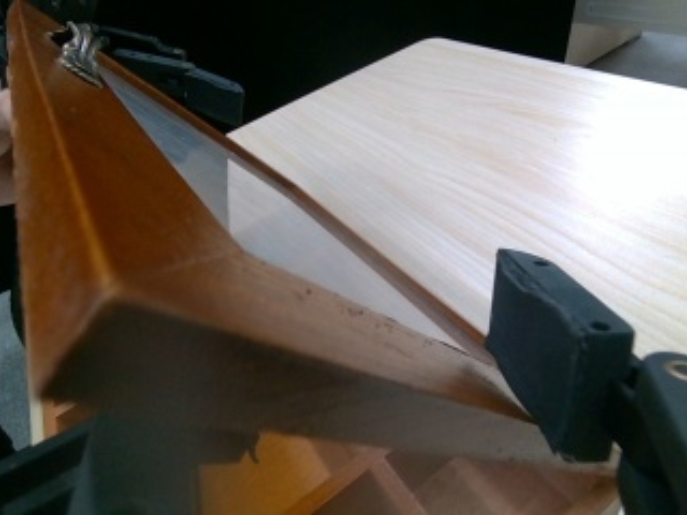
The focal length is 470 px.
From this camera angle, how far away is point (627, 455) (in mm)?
66

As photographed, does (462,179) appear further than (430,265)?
Yes

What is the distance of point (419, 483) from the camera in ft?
0.726

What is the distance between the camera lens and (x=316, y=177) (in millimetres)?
465

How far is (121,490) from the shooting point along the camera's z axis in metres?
0.047

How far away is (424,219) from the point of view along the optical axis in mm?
376

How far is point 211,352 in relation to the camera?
0.050 meters

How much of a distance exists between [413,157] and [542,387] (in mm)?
389

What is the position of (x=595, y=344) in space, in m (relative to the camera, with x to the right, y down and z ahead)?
(0.037, 0.013, 0.069)

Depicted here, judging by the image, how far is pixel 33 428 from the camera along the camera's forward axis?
1.040ft

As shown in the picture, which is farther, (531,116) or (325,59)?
(325,59)

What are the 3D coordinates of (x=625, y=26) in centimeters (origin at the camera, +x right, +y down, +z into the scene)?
(114.4, -93.6, 186.7)

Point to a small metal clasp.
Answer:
(82, 48)

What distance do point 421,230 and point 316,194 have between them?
0.121m

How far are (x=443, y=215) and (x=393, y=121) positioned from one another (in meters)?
0.185

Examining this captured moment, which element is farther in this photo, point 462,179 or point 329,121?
point 329,121

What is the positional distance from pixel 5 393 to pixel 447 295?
1458 millimetres

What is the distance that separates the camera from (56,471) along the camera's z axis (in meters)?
0.058
